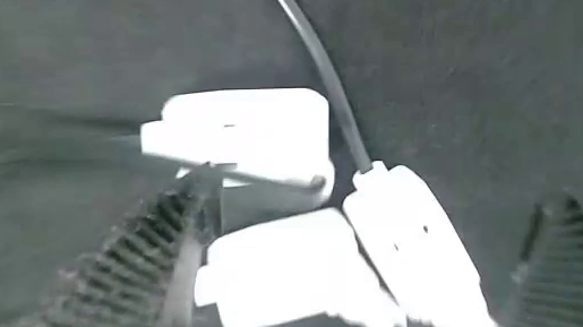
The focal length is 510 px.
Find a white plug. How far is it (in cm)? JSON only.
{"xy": [416, 246], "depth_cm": 18.7}
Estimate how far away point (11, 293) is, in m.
0.17
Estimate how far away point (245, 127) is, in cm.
16.5
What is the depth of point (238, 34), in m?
0.17
